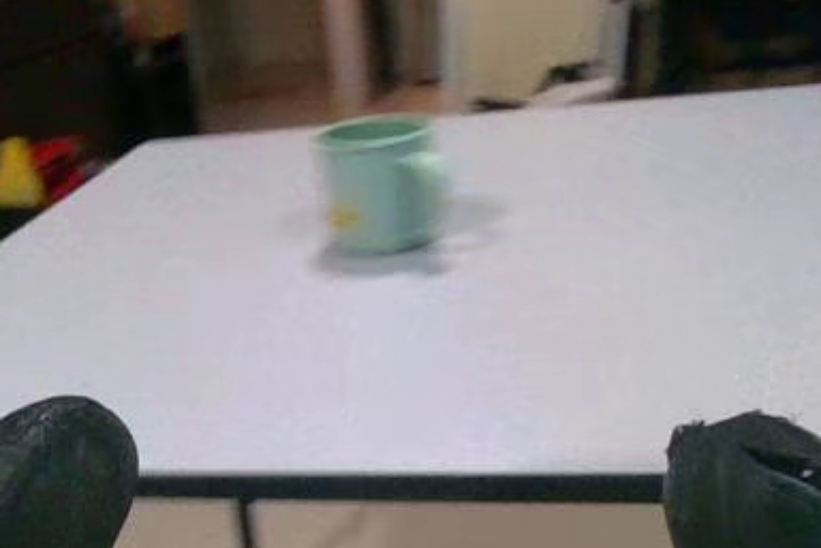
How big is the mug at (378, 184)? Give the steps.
Real span ≈ 7.6 cm
Endpoints: (329, 194), (446, 171)
Apparent span = √((446 - 329)² + (194 - 171)²) = 119 px
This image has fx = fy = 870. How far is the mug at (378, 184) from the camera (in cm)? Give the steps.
Depth = focal length × real span / apparent span = 870 × 7.6 / 119 = 55.6 cm
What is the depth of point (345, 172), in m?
0.543
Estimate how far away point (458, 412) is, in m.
0.407
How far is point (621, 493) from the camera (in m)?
0.352
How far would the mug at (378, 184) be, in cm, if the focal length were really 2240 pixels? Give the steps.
Depth = focal length × real span / apparent span = 2240 × 7.6 / 119 = 143.1 cm
